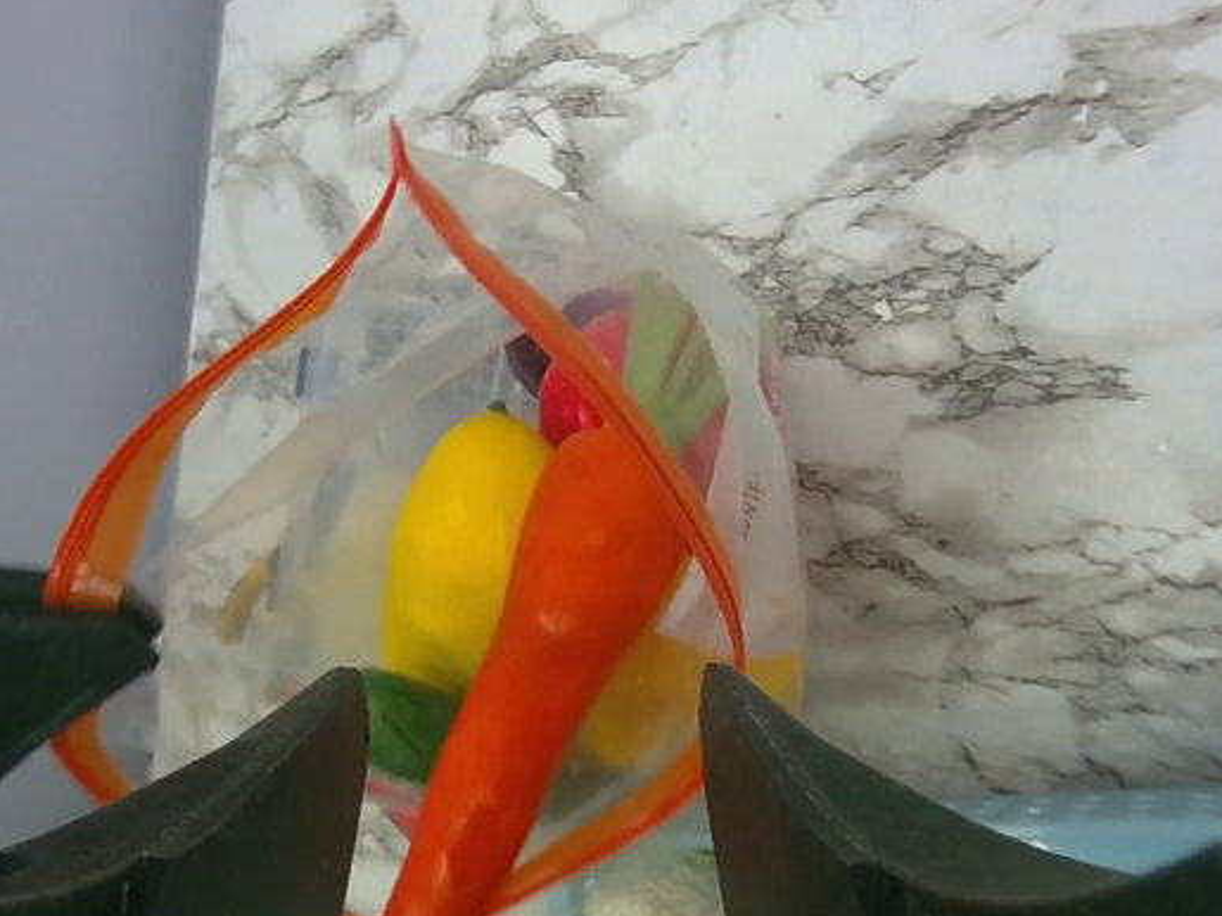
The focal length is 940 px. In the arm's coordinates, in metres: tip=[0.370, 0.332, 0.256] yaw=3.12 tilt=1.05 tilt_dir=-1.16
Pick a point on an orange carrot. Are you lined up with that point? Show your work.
Orange carrot: at (556, 622)
Spot straight below the gripper: (942, 633)
Gap right in the image ≈ -0.037 m
Gap up in the image ≈ 0.009 m
Image right, in the arm's axes = (cos(yaw), sin(yaw)) = (cos(3.12), sin(3.12)) = (-1.000, 0.022)
Image up, in the arm's axes = (-sin(yaw), cos(yaw)) = (-0.022, -1.000)
Move = gap right × image right + gap up × image up = -0.037 × (-1.000, 0.022) + 0.009 × (-0.022, -1.000) = (0.037, -0.010) m
Goal = tip + move = (0.370, 0.332) + (0.037, -0.010) = (0.407, 0.322) m
Distance to move = √(0.037² + (-0.010)²) = 0.038 m
Lined up (within 0.02 m)? 0.038 ≥ 0.02, so no
